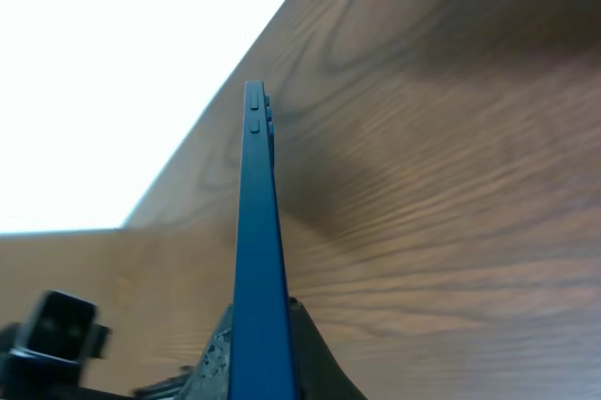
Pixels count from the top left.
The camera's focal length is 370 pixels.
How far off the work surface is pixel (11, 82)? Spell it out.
two hundred forty-seven millimetres

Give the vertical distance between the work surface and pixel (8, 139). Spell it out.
two hundred fifty millimetres

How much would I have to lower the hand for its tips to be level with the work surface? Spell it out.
two hundred millimetres

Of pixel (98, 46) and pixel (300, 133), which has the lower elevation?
pixel (300, 133)

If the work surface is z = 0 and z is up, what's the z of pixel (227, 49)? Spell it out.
twenty-seven millimetres

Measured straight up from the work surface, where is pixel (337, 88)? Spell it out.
zero millimetres

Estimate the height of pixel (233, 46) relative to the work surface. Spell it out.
twenty-two millimetres

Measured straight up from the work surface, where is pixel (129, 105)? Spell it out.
one hundred eight millimetres

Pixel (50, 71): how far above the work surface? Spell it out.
two hundred nine millimetres

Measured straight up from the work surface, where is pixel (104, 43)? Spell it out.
one hundred sixty-two millimetres

